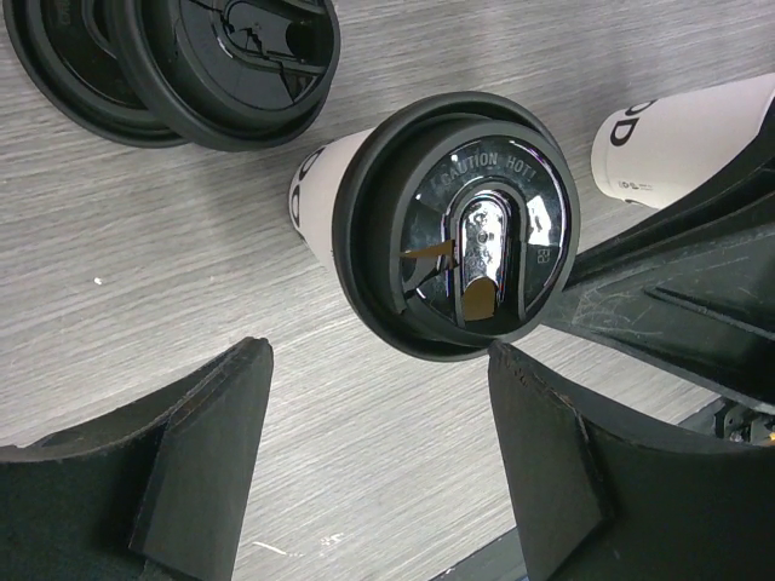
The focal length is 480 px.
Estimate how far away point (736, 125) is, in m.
0.230
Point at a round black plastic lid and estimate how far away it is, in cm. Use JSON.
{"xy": [61, 39], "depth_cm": 17.3}
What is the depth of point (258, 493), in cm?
27.6
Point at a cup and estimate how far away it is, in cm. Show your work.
Position in the image: (440, 212)
Edges: (339, 280), (569, 172)
Span in pixels = √((569 − 339)² + (280 − 172)²) = 254 px
Actual span ≈ 8.0 cm
Distance = focal length × actual span / span in pixels = 480 × 8.0 / 254 = 15.1 cm
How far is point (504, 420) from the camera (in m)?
0.131
